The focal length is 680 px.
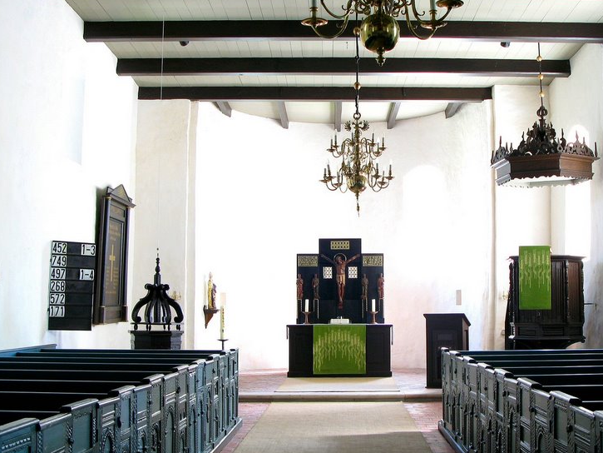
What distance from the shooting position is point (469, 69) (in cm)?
996

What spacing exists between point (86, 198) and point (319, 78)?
4.18 meters

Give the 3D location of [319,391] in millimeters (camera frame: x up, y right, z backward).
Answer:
(-2318, 258, -9522)

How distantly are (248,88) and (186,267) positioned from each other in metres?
3.13

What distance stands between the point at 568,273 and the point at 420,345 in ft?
16.6

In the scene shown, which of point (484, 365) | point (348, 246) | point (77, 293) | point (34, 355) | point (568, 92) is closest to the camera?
point (484, 365)

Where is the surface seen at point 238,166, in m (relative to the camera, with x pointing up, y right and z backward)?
(1.18, -1.23, -13.52)

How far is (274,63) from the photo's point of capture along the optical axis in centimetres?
1012

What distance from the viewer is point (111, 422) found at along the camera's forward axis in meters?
3.69

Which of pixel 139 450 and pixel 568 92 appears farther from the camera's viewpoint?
pixel 568 92

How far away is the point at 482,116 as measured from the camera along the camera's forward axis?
11.9 m

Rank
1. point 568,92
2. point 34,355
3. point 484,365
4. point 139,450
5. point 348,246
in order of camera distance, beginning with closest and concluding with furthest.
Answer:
1. point 139,450
2. point 484,365
3. point 34,355
4. point 568,92
5. point 348,246

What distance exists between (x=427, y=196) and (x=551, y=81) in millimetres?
3533

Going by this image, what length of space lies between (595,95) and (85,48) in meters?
6.81

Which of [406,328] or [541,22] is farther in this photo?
[406,328]

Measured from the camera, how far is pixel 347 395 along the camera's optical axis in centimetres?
924

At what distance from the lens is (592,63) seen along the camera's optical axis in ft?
30.0

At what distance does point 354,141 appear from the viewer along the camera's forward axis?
8996mm

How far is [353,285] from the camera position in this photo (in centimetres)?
1221

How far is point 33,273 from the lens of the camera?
7.54m

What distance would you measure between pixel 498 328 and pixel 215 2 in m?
6.59

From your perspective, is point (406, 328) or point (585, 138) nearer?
point (585, 138)

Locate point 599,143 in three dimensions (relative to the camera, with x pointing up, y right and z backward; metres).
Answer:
(1.10, 3.94, -8.87)
